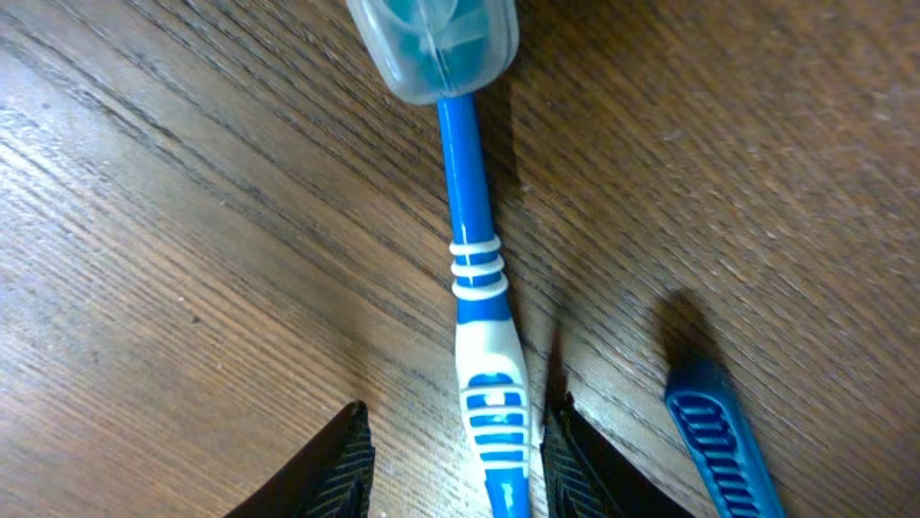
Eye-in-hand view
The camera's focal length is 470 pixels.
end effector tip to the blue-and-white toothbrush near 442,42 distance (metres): 0.071
